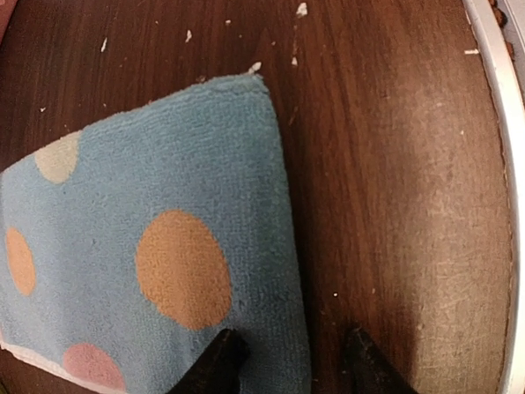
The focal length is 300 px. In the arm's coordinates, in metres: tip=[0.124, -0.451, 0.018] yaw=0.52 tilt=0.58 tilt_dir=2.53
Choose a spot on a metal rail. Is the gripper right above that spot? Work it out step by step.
Metal rail: at (520, 191)
Spot straight below the gripper: (292, 345)
Error right in the picture ≈ 0.081 m
Error up in the picture ≈ 0.051 m
Picture right, in the arm's axes = (cos(yaw), sin(yaw)) = (cos(0.52), sin(0.52)) = (0.868, 0.497)
Picture up, in the arm's axes = (-sin(yaw), cos(yaw)) = (-0.497, 0.868)
Move = error right × picture right + error up × picture up = 0.081 × (0.868, 0.497) + 0.051 × (-0.497, 0.868) = (0.045, 0.085) m
Target = tip + move = (0.124, -0.451) + (0.045, 0.085) = (0.169, -0.366) m
Length of the move = √(0.045² + 0.085²) = 0.096 m
Lined up (within 0.02 m)? 0.096 ≥ 0.02, so no
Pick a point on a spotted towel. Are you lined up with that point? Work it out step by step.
Spotted towel: at (150, 235)
Spot straight below the gripper: (292, 345)
Error right in the picture ≈ -0.053 m
Error up in the picture ≈ 0.037 m
Picture right, in the arm's axes = (cos(yaw), sin(yaw)) = (cos(0.52), sin(0.52)) = (0.868, 0.497)
Picture up, in the arm's axes = (-sin(yaw), cos(yaw)) = (-0.497, 0.868)
Move = error right × picture right + error up × picture up = -0.053 × (0.868, 0.497) + 0.037 × (-0.497, 0.868) = (-0.064, 0.006) m
Target = tip + move = (0.124, -0.451) + (-0.064, 0.006) = (0.060, -0.445) m
Length of the move = √((-0.064)² + 0.006²) = 0.064 m
Lined up (within 0.02 m)? 0.064 ≥ 0.02, so no
